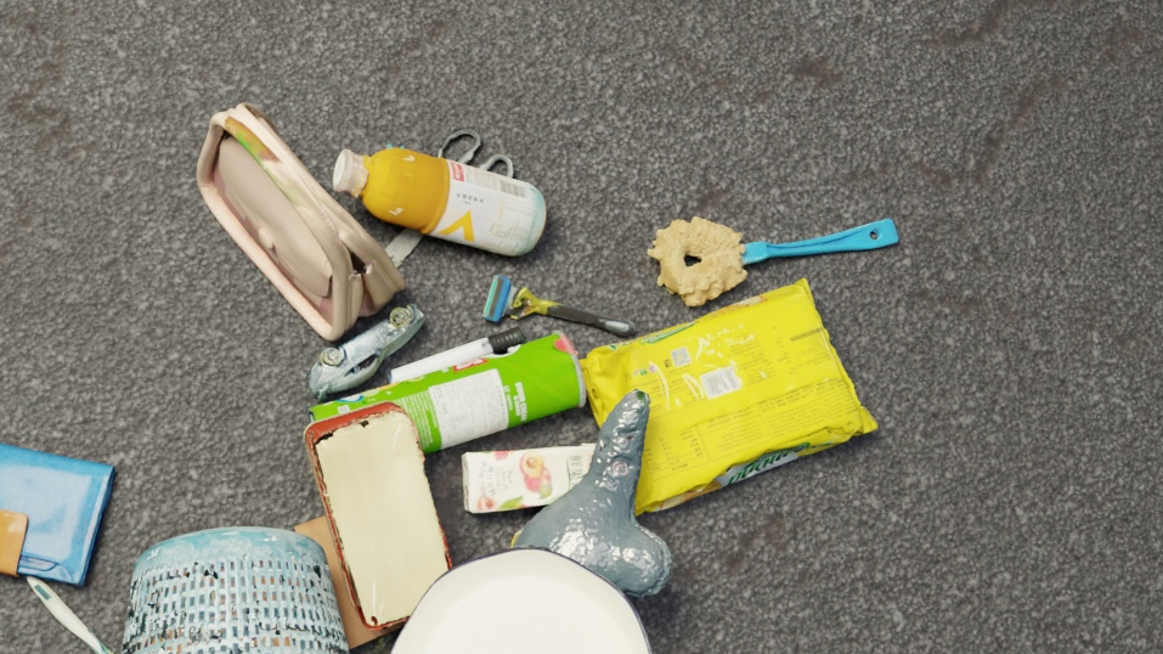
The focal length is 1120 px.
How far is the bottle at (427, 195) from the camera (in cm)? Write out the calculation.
Edges: (334, 167), (544, 227)
True size parallel to the image plane ≈ 19.2 cm
Size in the image = √((544 − 334)² + (227 − 167)²) = 218 px
Distance from the camera = focal length × true size ÷ size in the image = 1120 × 19.2 ÷ 218 = 98.6 cm
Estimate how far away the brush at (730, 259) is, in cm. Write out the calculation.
Edges: (669, 292), (892, 221)
True size parallel to the image plane ≈ 22.2 cm
Size in the image = √((892 − 669)² + (292 − 221)²) = 234 px
Distance from the camera = focal length × true size ÷ size in the image = 1120 × 22.2 ÷ 234 = 106.3 cm
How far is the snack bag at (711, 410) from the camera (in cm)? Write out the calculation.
Edges: (596, 420), (828, 331)
True size parallel to the image plane ≈ 22.3 cm
Size in the image = √((828 − 596)² + (420 − 331)²) = 248 px
Distance from the camera = focal length × true size ÷ size in the image = 1120 × 22.3 ÷ 248 = 100.7 cm
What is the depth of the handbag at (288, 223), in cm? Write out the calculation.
Edges: (210, 119), (382, 308)
True size parallel to the image plane ≈ 20.5 cm
Size in the image = √((382 − 210)² + (308 − 119)²) = 256 px
Distance from the camera = focal length × true size ÷ size in the image = 1120 × 20.5 ÷ 256 = 89.7 cm
